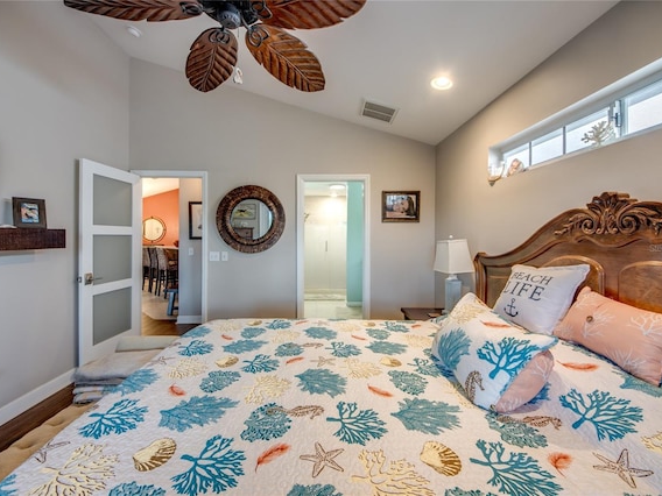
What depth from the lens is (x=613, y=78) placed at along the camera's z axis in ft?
4.81

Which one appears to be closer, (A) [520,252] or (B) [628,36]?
(B) [628,36]

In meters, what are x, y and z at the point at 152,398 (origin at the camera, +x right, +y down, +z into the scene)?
(-0.69, 0.58, 1.06)

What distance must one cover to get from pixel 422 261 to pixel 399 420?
8.92ft

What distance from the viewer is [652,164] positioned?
1294 mm

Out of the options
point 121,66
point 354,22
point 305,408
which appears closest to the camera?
point 305,408

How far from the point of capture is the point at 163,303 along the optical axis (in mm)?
5192

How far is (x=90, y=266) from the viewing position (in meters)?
2.55

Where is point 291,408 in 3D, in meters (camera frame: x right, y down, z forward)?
(-0.14, 0.58, 1.02)

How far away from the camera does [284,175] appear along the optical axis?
333 centimetres

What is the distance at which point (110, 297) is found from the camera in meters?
2.82

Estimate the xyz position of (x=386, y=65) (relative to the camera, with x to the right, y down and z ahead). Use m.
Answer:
(0.42, -1.40, 2.20)

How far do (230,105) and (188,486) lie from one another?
11.5 feet

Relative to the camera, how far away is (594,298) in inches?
52.2

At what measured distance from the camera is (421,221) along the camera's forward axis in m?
3.49

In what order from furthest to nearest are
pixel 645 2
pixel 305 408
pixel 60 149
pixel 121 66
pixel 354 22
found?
1. pixel 121 66
2. pixel 60 149
3. pixel 354 22
4. pixel 645 2
5. pixel 305 408

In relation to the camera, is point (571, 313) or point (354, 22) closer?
point (571, 313)

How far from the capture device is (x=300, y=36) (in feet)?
6.90

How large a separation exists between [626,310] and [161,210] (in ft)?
29.7

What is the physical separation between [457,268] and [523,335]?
1414mm

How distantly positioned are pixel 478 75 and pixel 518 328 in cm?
184

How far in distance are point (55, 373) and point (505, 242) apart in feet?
12.4
